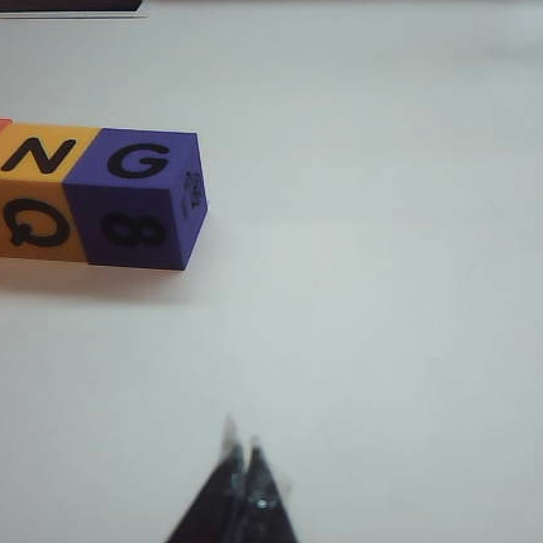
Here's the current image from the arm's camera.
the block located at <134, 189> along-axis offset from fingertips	6.8 in
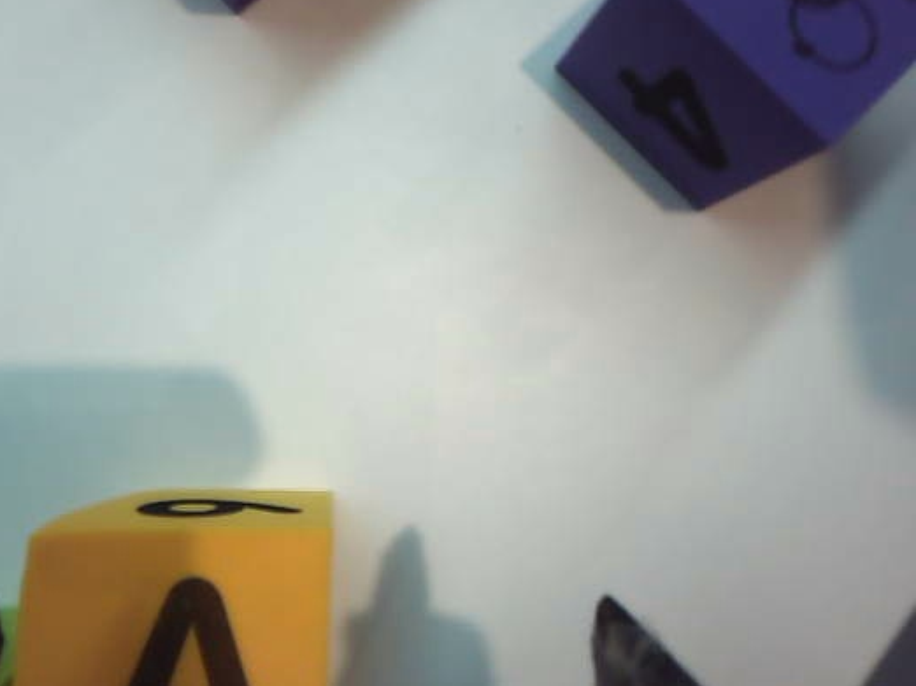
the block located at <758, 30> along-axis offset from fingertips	3.5 in
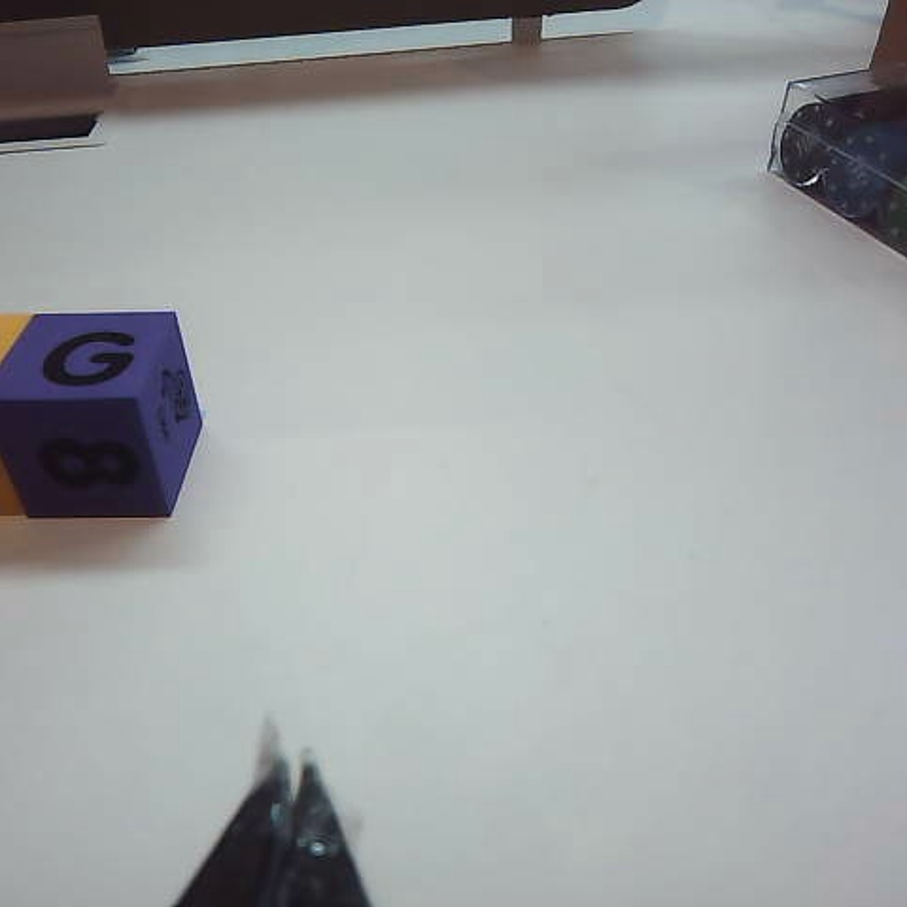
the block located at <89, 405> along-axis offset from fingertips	6.7 in
